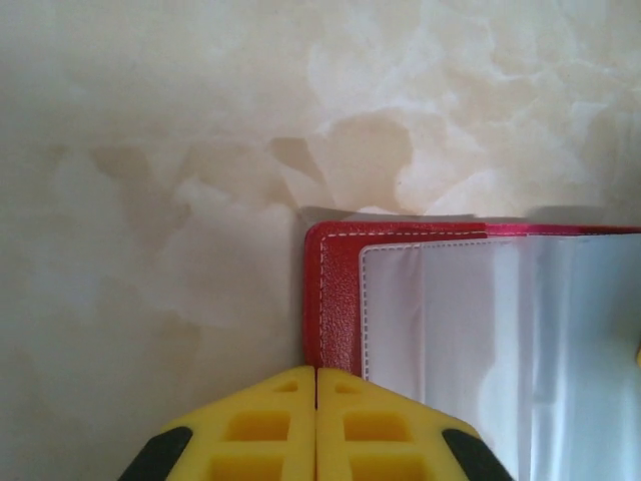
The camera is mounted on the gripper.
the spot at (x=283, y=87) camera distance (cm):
9.0
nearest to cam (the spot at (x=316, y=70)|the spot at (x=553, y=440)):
spot at (x=316, y=70)
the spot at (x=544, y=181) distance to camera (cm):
13.1
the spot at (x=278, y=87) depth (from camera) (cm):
9.0
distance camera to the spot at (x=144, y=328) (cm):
8.1
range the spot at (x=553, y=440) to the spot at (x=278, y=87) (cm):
14.6
